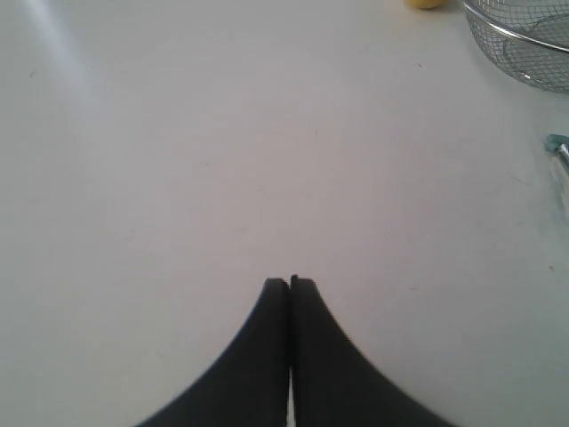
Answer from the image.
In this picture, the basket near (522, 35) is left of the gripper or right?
right
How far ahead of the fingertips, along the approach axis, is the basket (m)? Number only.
0.200
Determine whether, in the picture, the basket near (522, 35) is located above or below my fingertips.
above
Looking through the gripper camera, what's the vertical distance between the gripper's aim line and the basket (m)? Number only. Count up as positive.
0.068
